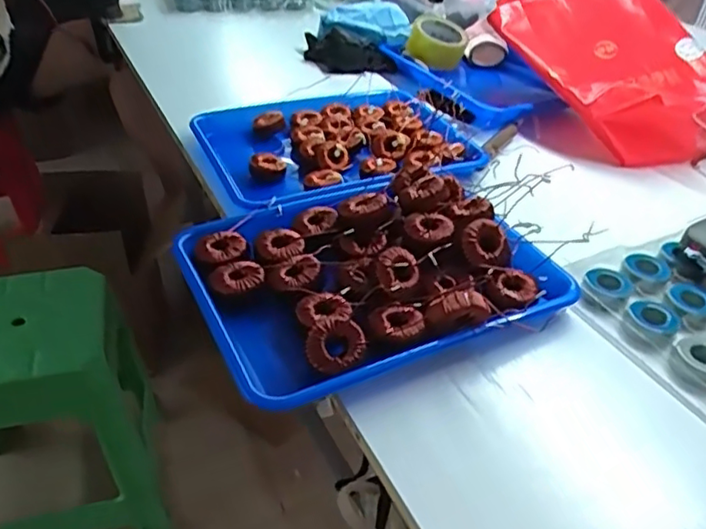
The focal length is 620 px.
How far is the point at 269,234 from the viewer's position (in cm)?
61.7

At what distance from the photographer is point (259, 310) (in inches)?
21.93

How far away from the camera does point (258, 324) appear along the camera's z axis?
55.3 cm

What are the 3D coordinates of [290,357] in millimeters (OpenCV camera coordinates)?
(-54, 80, 529)

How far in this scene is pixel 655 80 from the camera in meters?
0.888

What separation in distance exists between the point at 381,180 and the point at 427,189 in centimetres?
9.0

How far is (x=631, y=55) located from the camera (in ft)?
3.008

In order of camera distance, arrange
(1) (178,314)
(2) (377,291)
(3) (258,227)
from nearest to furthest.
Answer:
(2) (377,291) < (3) (258,227) < (1) (178,314)

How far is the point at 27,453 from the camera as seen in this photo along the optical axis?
1.289 meters

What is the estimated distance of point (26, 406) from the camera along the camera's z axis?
0.885 meters

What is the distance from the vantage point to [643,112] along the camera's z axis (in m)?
0.782

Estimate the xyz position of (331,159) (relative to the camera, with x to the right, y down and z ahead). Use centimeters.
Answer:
(-2.7, -12.9, 75.4)

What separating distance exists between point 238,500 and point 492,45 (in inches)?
39.32

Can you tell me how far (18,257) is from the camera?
1299mm

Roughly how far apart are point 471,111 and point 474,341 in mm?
495

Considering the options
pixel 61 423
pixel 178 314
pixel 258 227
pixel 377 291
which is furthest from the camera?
pixel 178 314

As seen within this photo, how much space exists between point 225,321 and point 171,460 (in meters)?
0.883

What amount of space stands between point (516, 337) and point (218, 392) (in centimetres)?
114.1

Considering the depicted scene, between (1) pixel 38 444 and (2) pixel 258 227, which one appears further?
(1) pixel 38 444

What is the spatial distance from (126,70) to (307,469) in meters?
0.969

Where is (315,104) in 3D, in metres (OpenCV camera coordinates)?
(-0.052, -0.225, 0.864)

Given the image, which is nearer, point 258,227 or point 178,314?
point 258,227

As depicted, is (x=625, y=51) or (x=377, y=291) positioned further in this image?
(x=625, y=51)
